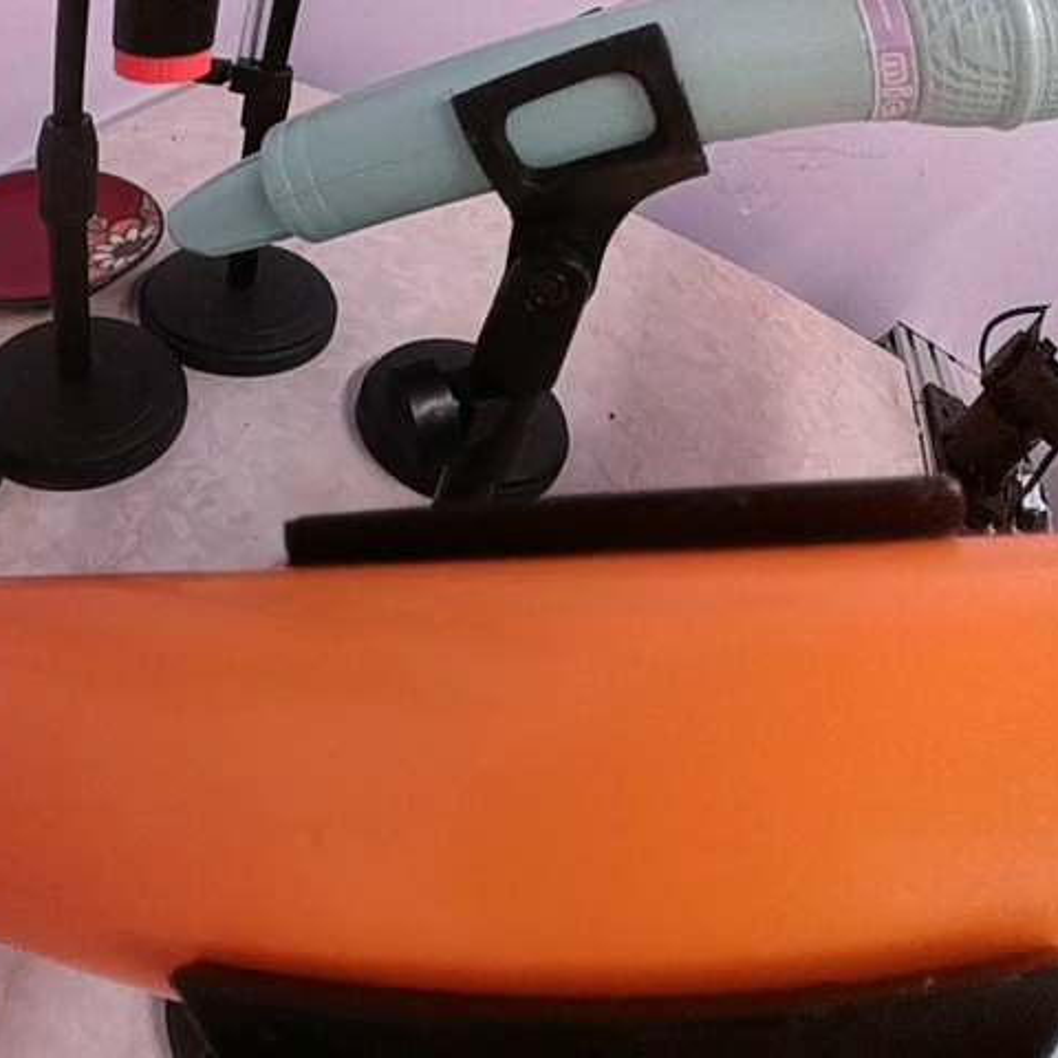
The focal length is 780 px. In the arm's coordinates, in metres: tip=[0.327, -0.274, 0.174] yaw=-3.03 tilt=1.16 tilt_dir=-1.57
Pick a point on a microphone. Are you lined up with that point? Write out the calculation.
Microphone: pixel (162, 38)
Where the gripper would land if lowered straight down: (446, 915)
Gap right in the picture: about -0.090 m
Gap up in the picture: about 0.218 m
Picture right, in the arm's axes = (cos(yaw), sin(yaw)) = (cos(-3.03), sin(-3.03)) = (-0.994, -0.111)
Picture up, in the arm's axes = (-sin(yaw), cos(yaw)) = (0.111, -0.994)
Move = gap right * picture right + gap up * picture up = -0.090 * (-0.994, -0.111) + 0.218 * (0.111, -0.994) = (0.114, -0.207) m
New position = tip + move = (0.327, -0.274) + (0.114, -0.207) = (0.441, -0.481) m
Distance to move = sqrt(0.114^2 + (-0.207)^2) = 0.236 m
Lined up (within 0.02 m)? 0.236 >= 0.02, so no
